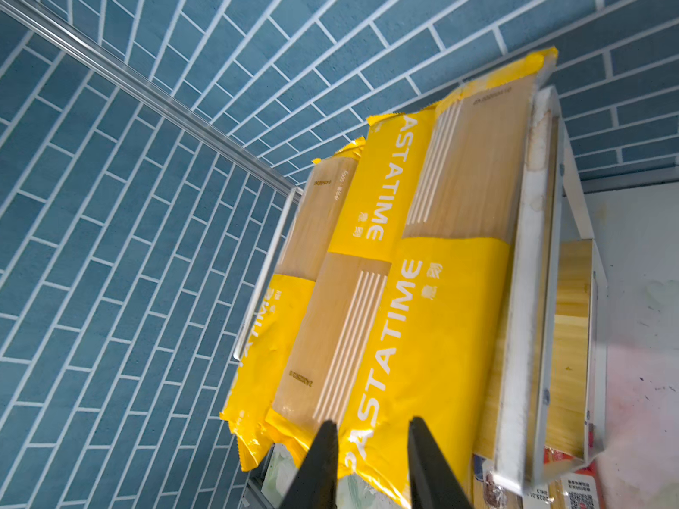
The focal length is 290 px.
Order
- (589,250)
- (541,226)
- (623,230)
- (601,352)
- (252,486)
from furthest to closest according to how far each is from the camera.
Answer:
(252,486), (623,230), (601,352), (589,250), (541,226)

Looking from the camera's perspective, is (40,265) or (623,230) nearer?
(623,230)

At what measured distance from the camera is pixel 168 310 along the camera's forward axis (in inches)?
26.65

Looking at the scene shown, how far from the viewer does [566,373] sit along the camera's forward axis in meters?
0.263

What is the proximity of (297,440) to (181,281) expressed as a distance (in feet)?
1.919

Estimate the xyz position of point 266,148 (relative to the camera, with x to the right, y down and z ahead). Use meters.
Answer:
(-0.170, -0.236, 0.724)

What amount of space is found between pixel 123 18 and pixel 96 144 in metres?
0.220

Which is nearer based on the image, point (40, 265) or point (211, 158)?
point (40, 265)

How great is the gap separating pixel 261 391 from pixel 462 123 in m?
0.263

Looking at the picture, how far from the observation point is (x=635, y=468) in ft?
0.994

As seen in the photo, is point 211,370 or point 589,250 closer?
point 589,250

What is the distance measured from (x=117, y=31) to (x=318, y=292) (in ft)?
1.995

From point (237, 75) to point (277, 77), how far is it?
0.082m

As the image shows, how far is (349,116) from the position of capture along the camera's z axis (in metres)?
0.532

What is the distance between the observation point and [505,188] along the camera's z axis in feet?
0.536

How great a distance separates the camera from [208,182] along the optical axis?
73.8 centimetres

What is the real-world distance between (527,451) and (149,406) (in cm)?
75.4

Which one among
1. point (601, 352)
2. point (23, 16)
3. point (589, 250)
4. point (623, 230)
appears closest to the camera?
point (589, 250)

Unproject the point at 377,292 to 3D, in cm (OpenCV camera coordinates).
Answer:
(3.0, 2.7, 21.7)

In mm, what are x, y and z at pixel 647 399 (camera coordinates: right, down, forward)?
(377, 165, 317)

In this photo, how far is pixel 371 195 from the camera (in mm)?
258

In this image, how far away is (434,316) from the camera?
16.5 cm

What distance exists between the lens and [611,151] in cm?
40.1
